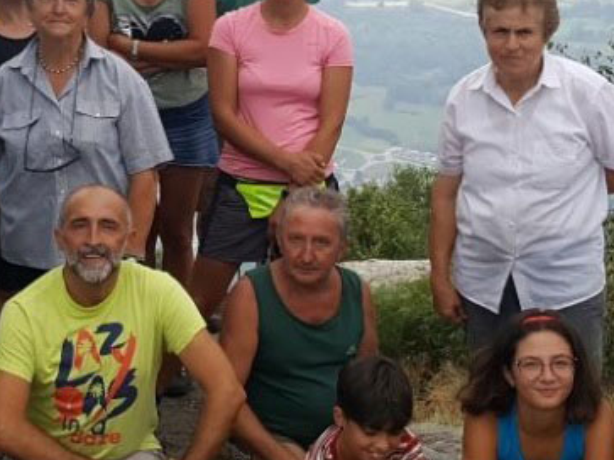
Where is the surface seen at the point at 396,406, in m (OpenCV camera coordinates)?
(0.25, 0.50, 4.44)

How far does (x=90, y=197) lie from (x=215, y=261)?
4.25 ft

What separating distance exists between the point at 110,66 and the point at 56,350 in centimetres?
115

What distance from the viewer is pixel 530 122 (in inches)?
199

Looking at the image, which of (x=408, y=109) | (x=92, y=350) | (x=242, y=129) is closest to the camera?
(x=92, y=350)

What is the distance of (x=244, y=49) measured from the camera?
5615 mm

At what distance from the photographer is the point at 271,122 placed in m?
5.62

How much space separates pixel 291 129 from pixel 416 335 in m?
3.55

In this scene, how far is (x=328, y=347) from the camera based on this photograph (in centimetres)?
498

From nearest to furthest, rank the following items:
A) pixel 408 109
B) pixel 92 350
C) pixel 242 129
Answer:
pixel 92 350, pixel 242 129, pixel 408 109

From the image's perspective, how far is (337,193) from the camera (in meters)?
5.11

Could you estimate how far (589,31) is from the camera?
2072 inches

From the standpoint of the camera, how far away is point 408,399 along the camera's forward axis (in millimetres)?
4483

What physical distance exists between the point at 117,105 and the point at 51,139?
26 centimetres

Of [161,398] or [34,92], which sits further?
[161,398]

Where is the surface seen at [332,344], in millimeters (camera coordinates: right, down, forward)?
(79, 366, 4982)

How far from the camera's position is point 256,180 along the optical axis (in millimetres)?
5667

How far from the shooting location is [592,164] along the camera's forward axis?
5124 millimetres

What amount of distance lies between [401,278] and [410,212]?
2448mm

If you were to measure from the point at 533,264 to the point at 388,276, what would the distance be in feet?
15.9

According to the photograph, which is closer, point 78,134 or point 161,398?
point 78,134

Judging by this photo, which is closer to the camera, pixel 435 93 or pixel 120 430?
pixel 120 430

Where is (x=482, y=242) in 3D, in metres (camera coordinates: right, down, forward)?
(0.57, 0.04, 5.15)
